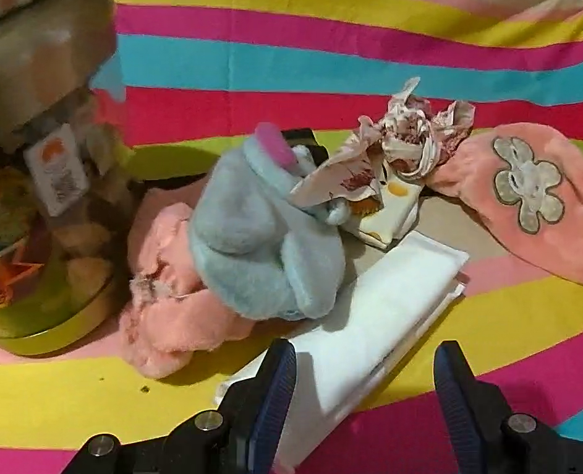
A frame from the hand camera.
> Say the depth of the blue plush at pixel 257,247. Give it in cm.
12.5 centimetres.
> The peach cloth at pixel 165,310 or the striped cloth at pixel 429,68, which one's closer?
The peach cloth.
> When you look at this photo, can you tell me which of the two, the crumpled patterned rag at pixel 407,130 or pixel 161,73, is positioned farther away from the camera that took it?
Pixel 161,73.
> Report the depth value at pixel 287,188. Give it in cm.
16.3 centimetres.
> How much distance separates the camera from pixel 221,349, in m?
0.170 metres.
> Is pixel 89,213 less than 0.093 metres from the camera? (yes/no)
No.
